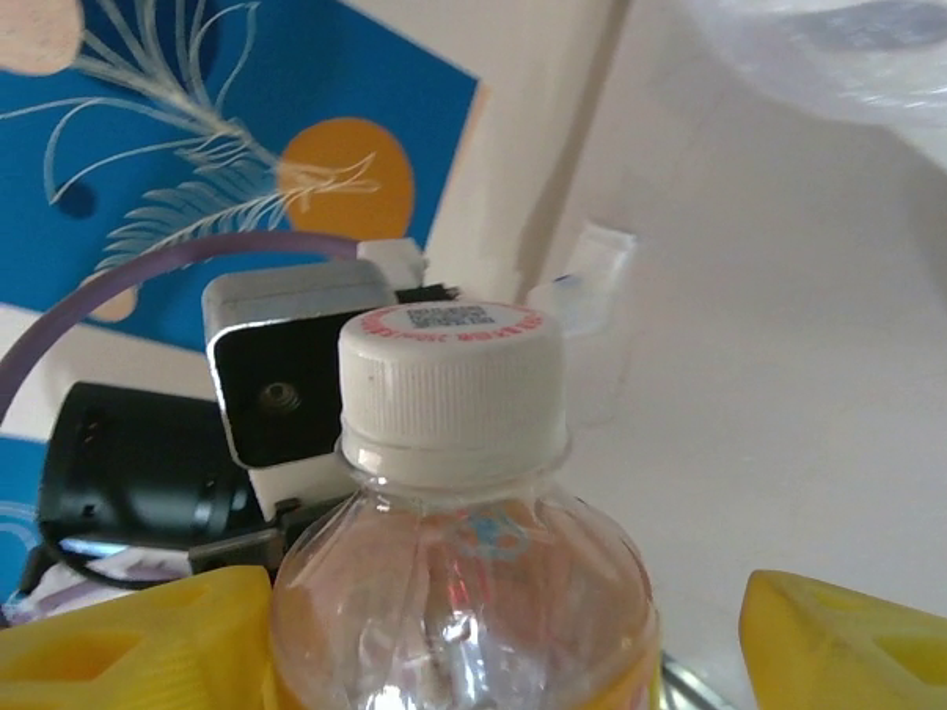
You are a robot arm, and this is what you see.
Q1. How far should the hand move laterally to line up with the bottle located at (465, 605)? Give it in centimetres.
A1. 0.5 cm left, approximately.

